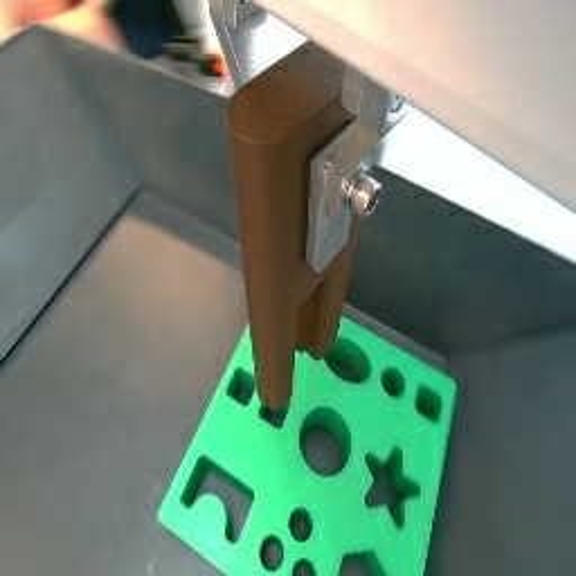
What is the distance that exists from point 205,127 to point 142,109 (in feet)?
0.308

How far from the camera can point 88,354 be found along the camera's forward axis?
435 millimetres

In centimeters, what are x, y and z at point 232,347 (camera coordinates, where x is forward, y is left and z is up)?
(44.6, 6.2, -5.7)

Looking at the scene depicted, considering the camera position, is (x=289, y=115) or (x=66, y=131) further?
(x=66, y=131)

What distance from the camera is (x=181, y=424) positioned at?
40.4 cm

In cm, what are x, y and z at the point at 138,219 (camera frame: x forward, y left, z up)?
(52.8, 21.6, 7.8)

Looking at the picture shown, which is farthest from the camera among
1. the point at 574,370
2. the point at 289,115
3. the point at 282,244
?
the point at 574,370

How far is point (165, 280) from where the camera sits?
0.485 m

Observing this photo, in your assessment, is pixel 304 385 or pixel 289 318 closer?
pixel 289 318

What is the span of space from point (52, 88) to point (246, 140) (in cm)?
50.2

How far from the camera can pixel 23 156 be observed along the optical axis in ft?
1.477

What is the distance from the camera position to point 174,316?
46.2 cm

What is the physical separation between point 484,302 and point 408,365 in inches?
4.09

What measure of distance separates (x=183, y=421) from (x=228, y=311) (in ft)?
0.394

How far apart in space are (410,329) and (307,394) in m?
0.168

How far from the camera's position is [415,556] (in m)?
0.311

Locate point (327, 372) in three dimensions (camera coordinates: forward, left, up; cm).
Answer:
(38.4, -5.0, -6.9)

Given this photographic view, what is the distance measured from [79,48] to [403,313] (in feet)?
1.577

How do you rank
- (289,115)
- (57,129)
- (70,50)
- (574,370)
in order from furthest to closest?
(57,129) > (70,50) > (574,370) > (289,115)

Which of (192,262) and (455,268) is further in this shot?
(192,262)

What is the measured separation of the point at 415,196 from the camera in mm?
381

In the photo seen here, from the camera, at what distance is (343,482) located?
1.103ft

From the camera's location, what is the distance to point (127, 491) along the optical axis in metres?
0.372
